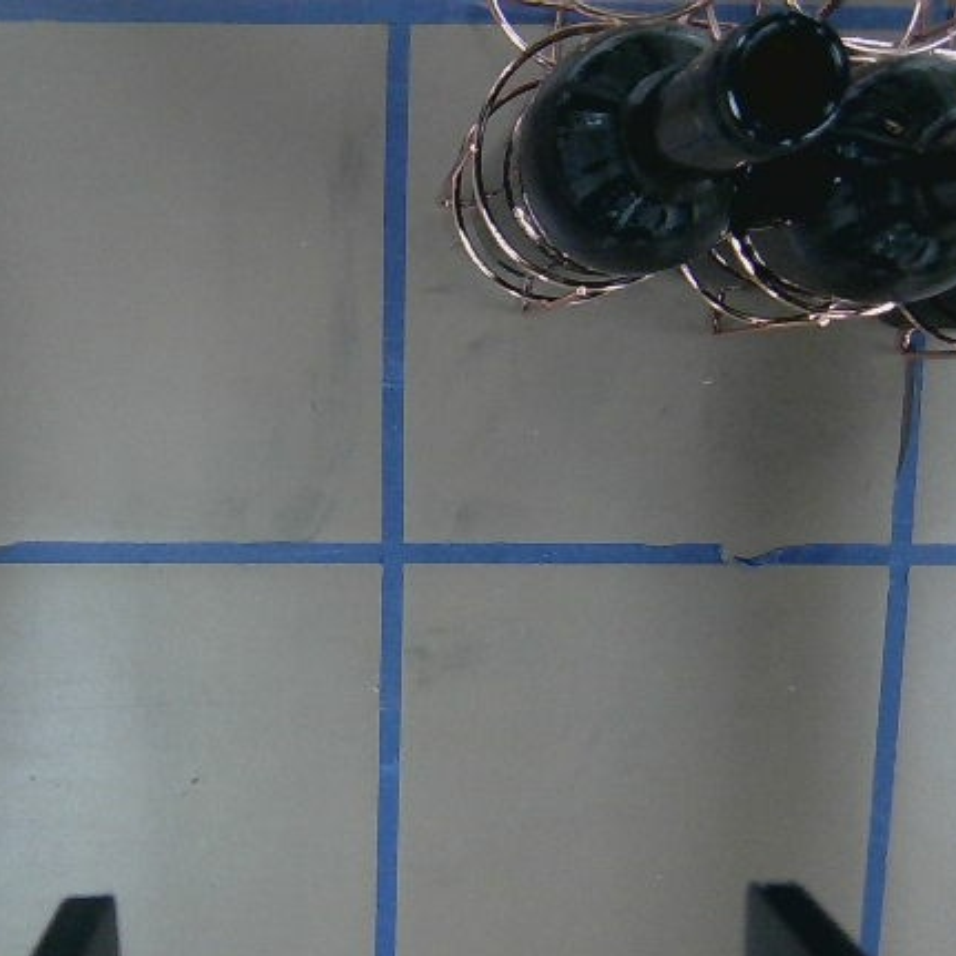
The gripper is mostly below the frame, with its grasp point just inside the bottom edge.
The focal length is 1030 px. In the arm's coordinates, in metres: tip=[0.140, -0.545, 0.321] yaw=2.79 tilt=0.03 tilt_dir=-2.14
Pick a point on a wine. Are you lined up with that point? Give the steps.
Wine: at (633, 143)
Going straight down, the gripper lands at: (373, 614)
Gap right in the image ≈ 0.067 m
Gap up in the image ≈ 0.154 m
Image right, in the arm's axes = (cos(yaw), sin(yaw)) = (cos(2.79), sin(2.79)) = (-0.939, 0.344)
Image up, in the arm's axes = (-sin(yaw), cos(yaw)) = (-0.344, -0.939)
Move = gap right · image right + gap up · image up = 0.067 · (-0.939, 0.344) + 0.154 · (-0.344, -0.939) = (-0.116, -0.122) m
New position = tip + move = (0.140, -0.545) + (-0.116, -0.122) = (0.024, -0.667) m
Length of the move = √((-0.116)² + (-0.122)²) = 0.168 m
Lined up (within 0.02 m)? 0.168 ≥ 0.02, so no
